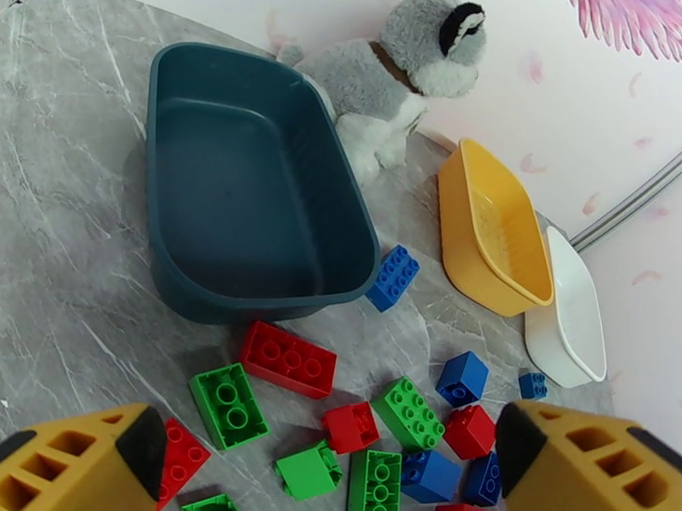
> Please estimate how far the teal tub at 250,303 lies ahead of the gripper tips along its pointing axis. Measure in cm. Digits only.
10.9
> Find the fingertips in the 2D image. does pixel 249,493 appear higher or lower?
lower
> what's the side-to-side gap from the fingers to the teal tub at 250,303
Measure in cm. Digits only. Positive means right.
-4.6
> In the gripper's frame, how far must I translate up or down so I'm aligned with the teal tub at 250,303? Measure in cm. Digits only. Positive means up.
-4.2
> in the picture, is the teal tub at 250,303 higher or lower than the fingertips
higher
